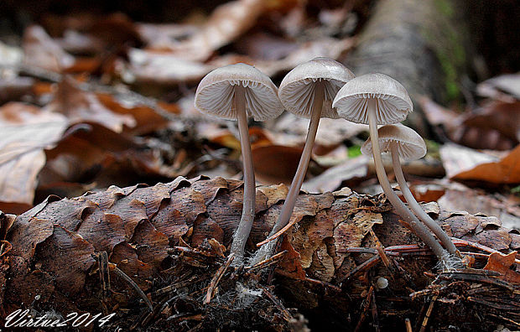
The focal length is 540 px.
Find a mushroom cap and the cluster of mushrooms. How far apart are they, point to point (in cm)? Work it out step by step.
Mushroom cap: pixel (225, 93), depth ≈ 14.0 cm
Cluster of mushrooms: pixel (320, 102), depth ≈ 12.7 cm
Difference across the image ≈ 2.4 cm
Depth difference = 14.0 - 12.7 = 1.3 cm
Distance = √(difference across the image² + depth difference²) = √(2.4² + 1.3²) = 2.7 cm
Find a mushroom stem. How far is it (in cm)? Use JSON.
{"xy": [298, 176], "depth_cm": 11.9}
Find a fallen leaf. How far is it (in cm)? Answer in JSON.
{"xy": [478, 123], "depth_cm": 21.4}
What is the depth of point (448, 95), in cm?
27.4
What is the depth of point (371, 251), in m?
0.11
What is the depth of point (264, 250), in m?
0.11
